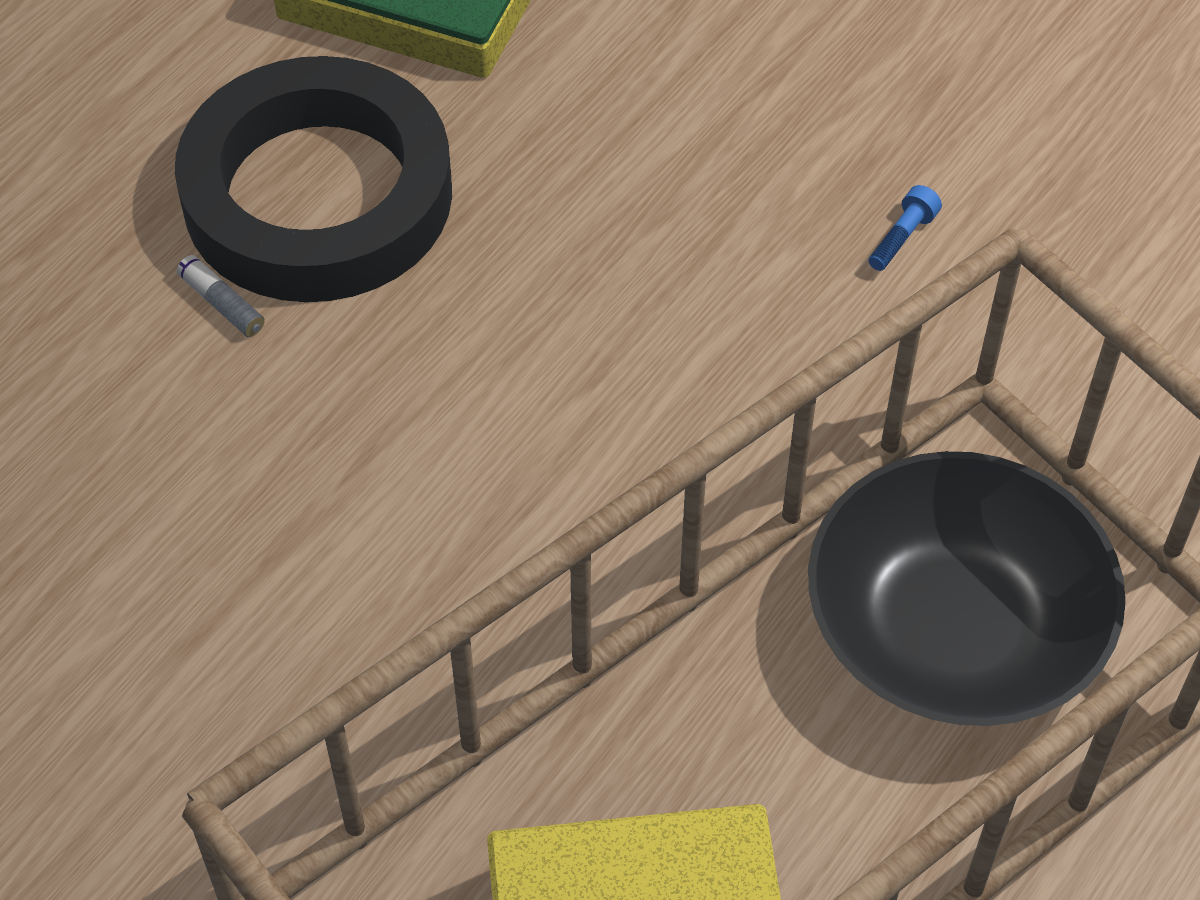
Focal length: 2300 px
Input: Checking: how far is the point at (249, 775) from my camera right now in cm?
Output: 71.2 centimetres
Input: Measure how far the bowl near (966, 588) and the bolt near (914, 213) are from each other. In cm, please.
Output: 17.4 centimetres
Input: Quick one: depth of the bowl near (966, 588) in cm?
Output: 86.1 centimetres
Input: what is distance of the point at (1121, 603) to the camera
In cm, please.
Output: 83.0 centimetres
